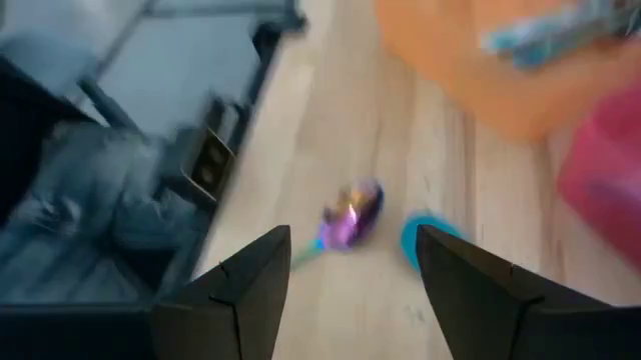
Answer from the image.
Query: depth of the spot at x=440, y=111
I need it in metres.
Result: Approximately 0.254m.
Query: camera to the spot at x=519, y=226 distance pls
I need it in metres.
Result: Close to 0.198m.
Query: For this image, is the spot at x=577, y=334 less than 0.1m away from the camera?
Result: yep
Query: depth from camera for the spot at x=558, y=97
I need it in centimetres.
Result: Its depth is about 23.0cm.
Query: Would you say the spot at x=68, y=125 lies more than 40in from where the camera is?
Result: nope
